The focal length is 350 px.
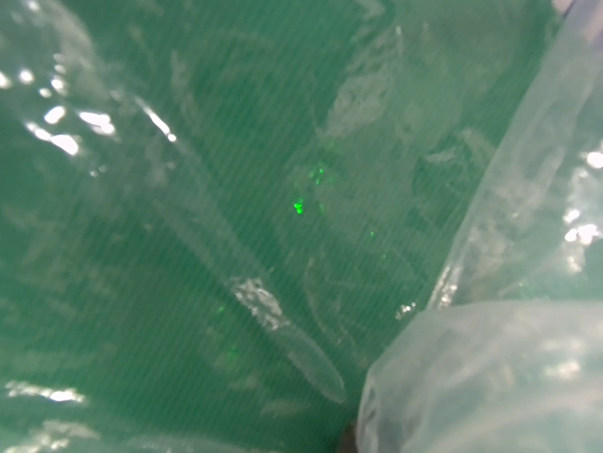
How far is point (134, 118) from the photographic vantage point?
0.08 meters

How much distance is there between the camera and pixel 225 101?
3.08 inches

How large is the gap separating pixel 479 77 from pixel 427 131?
0.02 meters

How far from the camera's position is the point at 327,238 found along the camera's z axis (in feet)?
0.27

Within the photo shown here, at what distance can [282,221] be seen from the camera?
82 millimetres

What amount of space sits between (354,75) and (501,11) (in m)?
0.04

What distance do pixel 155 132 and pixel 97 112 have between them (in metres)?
0.01

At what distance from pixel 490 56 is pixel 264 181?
5.9 centimetres

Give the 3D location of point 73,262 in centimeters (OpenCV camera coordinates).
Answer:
(-4.7, 0.8, 8.1)

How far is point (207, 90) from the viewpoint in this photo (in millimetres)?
78

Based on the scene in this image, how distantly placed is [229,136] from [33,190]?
0.04 m

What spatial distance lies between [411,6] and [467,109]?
2.5 centimetres

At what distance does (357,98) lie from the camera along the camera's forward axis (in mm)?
79

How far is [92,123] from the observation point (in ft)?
0.25

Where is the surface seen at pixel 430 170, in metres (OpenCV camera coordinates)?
(0.032, -0.013, 0.082)

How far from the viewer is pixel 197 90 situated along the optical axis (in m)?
0.08

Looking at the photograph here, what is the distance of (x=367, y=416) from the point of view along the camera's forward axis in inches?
3.73

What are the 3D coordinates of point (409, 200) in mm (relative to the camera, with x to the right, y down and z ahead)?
(27, -6, 83)
